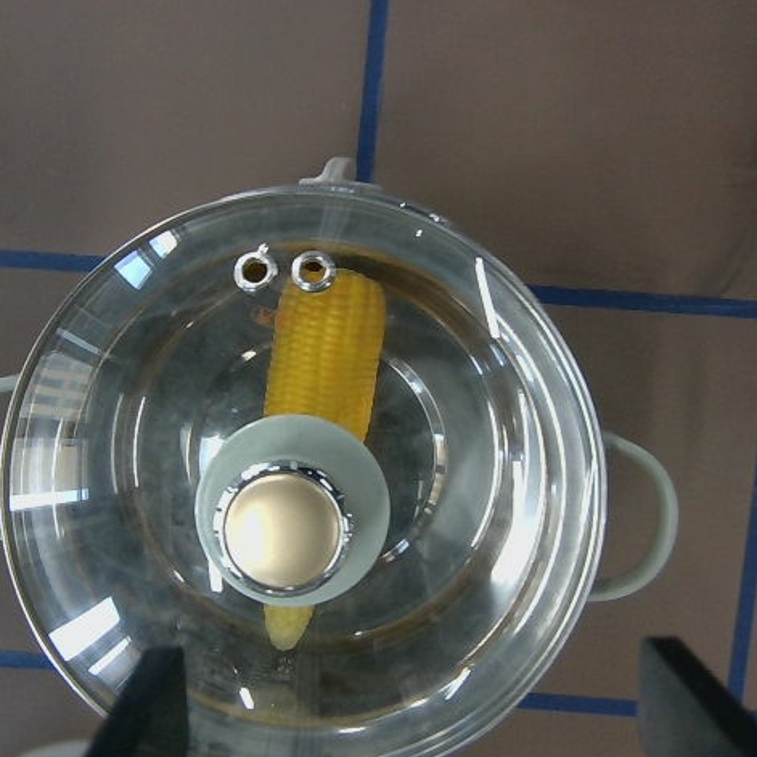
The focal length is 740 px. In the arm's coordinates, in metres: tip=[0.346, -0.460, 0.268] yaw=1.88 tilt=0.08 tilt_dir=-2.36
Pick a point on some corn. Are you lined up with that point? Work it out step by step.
Corn: pixel (327, 343)
Where the gripper would land: (392, 482)
Error right in the image ≈ -0.029 m
Error up in the image ≈ 0.073 m
Image right, in the arm's axes = (cos(yaw), sin(yaw)) = (cos(1.88), sin(1.88)) = (-0.304, 0.953)
Image up, in the arm's axes = (-sin(yaw), cos(yaw)) = (-0.953, -0.304)
Move = error right × image right + error up × image up = -0.029 × (-0.304, 0.953) + 0.073 × (-0.953, -0.304) = (-0.061, -0.050) m
Target = tip + move = (0.346, -0.460) + (-0.061, -0.050) = (0.285, -0.510) m
Length of the move = √((-0.061)² + (-0.050)²) = 0.079 m
Lined up (within 0.02 m)? 0.079 ≥ 0.02, so no
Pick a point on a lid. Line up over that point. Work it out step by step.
Lid: pixel (302, 431)
Where the gripper would land: (392, 482)
Error right in the image ≈ -0.032 m
Error up in the image ≈ 0.041 m
Image right, in the arm's axes = (cos(yaw), sin(yaw)) = (cos(1.88), sin(1.88)) = (-0.304, 0.953)
Image up, in the arm's axes = (-sin(yaw), cos(yaw)) = (-0.953, -0.304)
Move = error right × image right + error up × image up = -0.032 × (-0.304, 0.953) + 0.041 × (-0.953, -0.304) = (-0.029, -0.043) m
Target = tip + move = (0.346, -0.460) + (-0.029, -0.043) = (0.317, -0.503) m
Length of the move = √((-0.029)² + (-0.043)²) = 0.052 m
Lined up already (within 0.02 m)? 0.052 ≥ 0.02, so no
